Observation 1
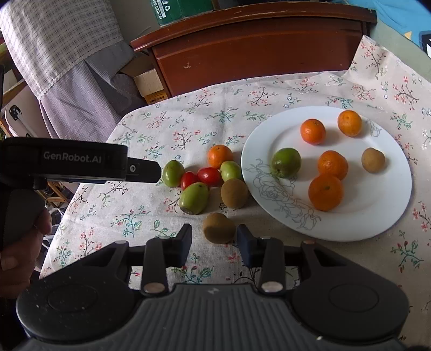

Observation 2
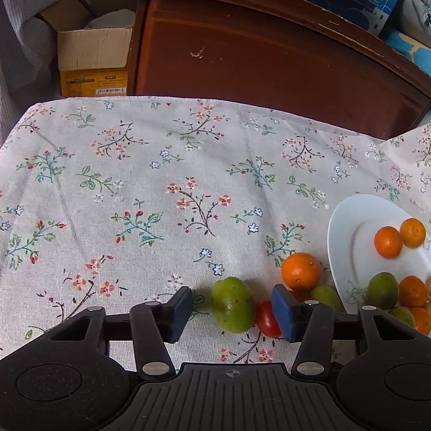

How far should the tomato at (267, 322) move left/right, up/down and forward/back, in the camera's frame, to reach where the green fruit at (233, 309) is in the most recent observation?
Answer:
2.2 cm to the left; 1.2 cm up; 0.7 cm back
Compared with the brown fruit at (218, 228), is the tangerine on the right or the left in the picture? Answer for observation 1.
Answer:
right
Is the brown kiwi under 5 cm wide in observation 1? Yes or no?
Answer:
yes
